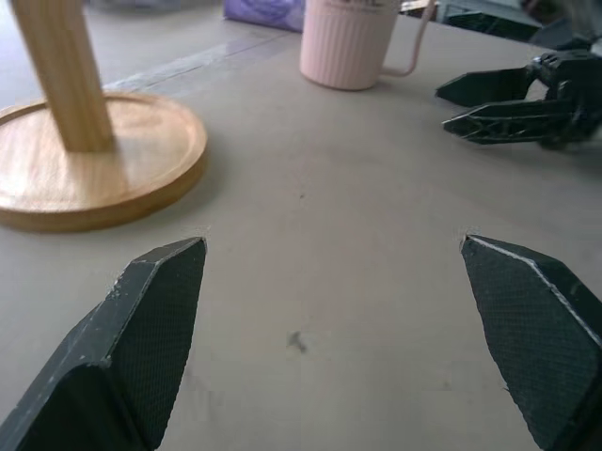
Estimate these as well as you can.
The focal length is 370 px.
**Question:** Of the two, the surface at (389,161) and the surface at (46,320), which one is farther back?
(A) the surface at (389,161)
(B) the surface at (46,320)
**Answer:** (A)

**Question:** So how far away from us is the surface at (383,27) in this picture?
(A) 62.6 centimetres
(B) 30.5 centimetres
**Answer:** (B)

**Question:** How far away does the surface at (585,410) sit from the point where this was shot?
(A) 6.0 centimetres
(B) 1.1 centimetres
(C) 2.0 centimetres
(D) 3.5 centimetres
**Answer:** (A)

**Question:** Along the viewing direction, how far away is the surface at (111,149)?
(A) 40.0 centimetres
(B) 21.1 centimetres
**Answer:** (B)

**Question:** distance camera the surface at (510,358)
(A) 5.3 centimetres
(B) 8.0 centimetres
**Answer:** (B)

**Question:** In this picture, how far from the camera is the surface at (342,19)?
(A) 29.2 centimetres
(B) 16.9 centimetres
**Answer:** (A)

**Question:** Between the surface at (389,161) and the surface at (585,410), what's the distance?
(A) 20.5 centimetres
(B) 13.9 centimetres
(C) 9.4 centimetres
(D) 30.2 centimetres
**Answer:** (A)

